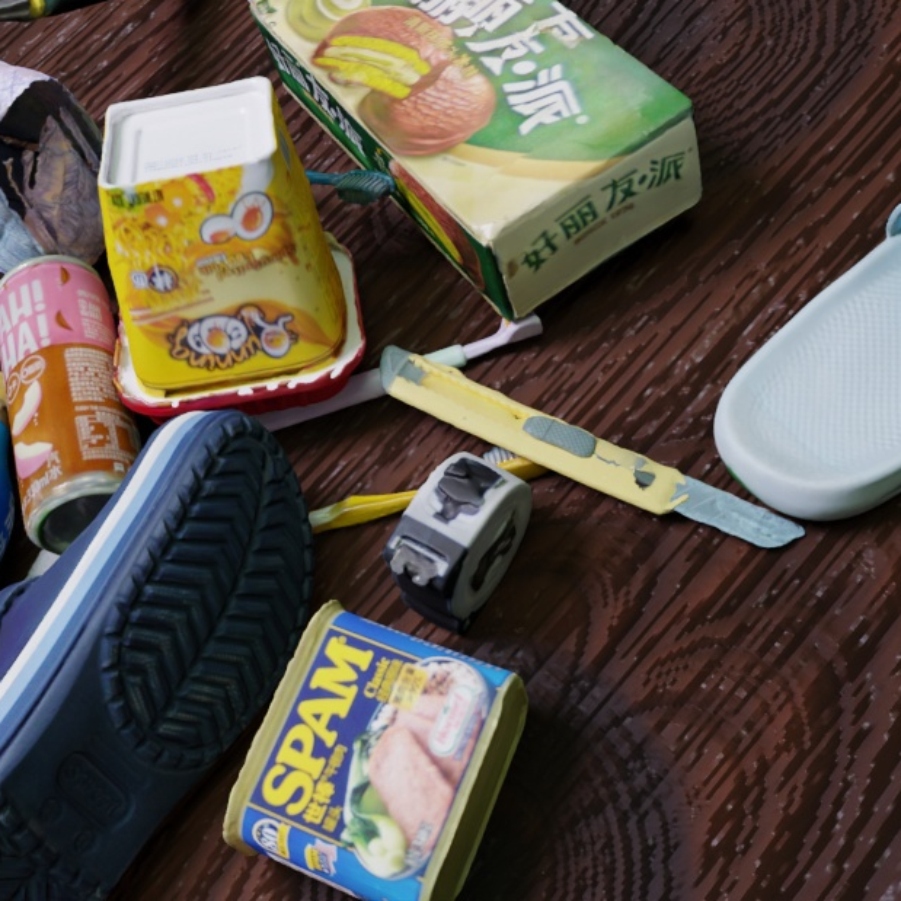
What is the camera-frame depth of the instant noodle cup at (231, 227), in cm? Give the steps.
Edges: (250, 77), (250, 413)
Real span across the line of sight ≈ 15.2 cm
Span in the image = 413 - 77 = 336 px
Focal length ≈ 1340 px
Distance from the camera = focal length × real span / span in the image = 1340 × 15.2 / 336 = 60.6 cm
